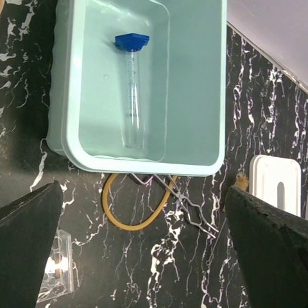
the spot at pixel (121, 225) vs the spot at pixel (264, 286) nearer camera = spot at pixel (264, 286)
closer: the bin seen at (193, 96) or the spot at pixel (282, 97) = bin seen at (193, 96)
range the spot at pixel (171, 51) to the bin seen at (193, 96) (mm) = 94
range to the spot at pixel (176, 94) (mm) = 416
